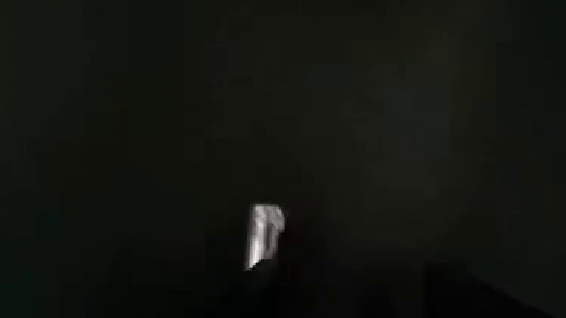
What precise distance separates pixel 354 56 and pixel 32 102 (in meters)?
0.091

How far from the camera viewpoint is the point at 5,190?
0.136 metres

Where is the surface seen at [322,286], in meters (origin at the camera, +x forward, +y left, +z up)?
(0.131, -0.011, -0.035)

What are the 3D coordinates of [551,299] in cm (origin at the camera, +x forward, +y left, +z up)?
(13.2, -7.6, -4.0)

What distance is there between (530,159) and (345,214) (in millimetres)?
57

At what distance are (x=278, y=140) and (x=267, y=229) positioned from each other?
0.025m

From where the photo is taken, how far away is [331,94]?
5.59 inches

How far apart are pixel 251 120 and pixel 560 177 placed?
0.299 ft

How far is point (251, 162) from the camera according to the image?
0.138 m

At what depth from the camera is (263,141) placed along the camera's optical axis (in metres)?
0.139

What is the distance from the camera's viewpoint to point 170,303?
13.0 centimetres

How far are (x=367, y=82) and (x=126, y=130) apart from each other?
2.73 inches

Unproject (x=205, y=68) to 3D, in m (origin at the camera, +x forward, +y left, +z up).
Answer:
(0.143, 0.022, 0.025)

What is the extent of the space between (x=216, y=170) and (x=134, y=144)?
0.024 m

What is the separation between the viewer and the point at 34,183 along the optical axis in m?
0.137

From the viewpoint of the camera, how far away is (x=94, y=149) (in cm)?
13.9

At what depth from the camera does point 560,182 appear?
0.138m

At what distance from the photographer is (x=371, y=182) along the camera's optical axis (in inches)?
5.39
